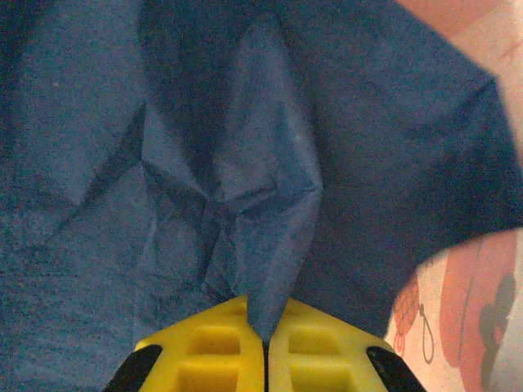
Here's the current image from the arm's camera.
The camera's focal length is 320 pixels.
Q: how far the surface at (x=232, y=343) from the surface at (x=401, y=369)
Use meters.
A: It's about 0.035 m.
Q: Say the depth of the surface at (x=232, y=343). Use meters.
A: Roughly 0.072 m from the viewpoint.
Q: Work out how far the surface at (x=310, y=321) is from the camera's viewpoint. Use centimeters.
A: About 7.4 cm from the camera.
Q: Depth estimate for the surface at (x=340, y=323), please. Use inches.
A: I'd say 2.9 in.
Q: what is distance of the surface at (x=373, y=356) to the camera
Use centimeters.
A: It's roughly 6.1 cm from the lens.
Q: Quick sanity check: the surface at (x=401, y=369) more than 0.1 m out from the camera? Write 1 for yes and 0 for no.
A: 0
